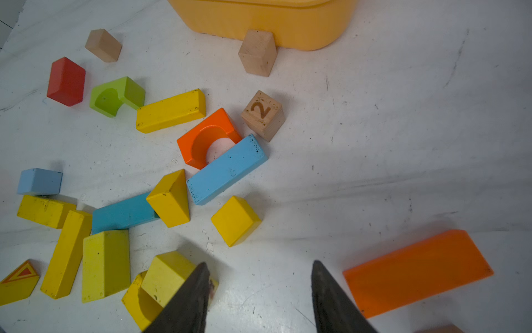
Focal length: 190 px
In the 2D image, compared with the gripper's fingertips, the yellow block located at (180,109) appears higher.
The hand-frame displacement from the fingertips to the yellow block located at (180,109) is 96 millimeters to the left, 45 millimeters up and 166 millimeters forward.
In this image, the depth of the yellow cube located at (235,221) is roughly 162 millimeters.
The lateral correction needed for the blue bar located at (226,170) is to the left.
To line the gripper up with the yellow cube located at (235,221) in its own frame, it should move 21 millimeters to the left and 24 millimeters down.
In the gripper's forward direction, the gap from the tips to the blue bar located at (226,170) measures 106 millimeters.
